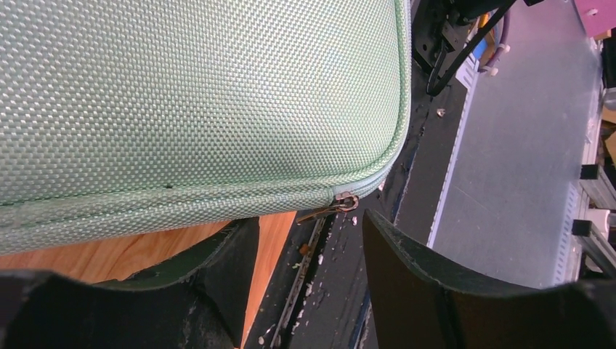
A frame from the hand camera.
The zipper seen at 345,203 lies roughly 2.3 cm from the fingertips.
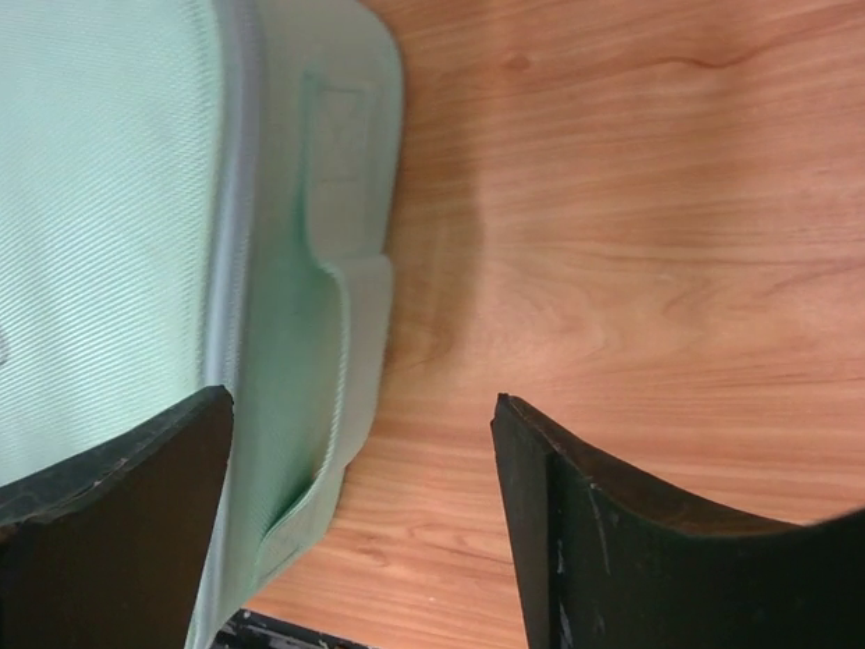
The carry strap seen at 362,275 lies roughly 5.5 cm from the fingertips.
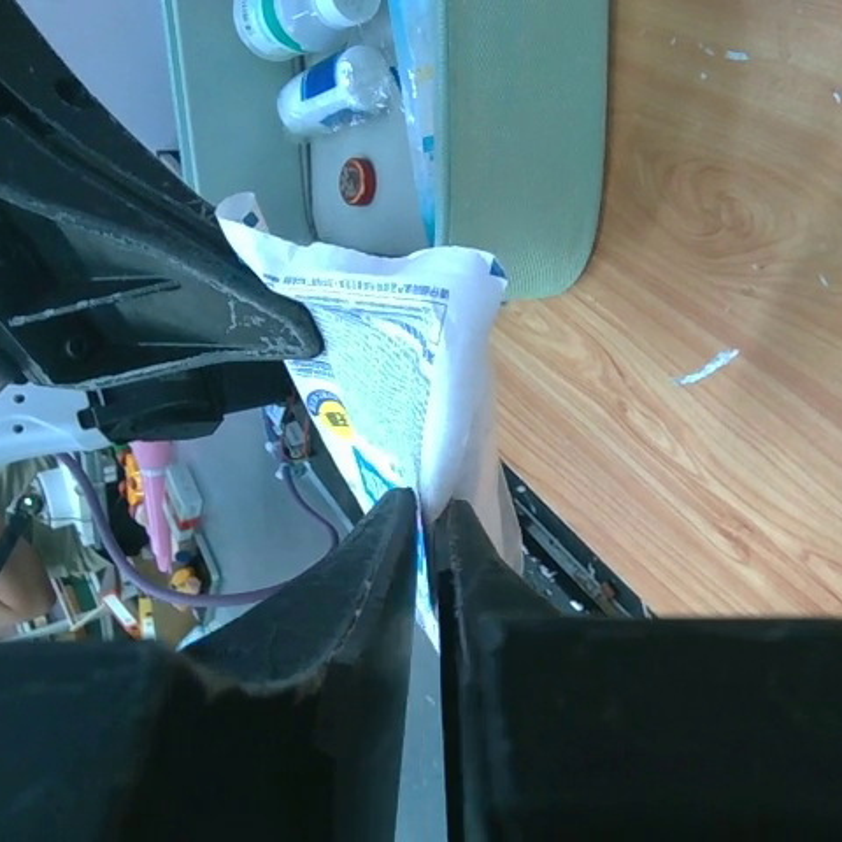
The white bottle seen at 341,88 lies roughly 29.2 cm from the fingertips.
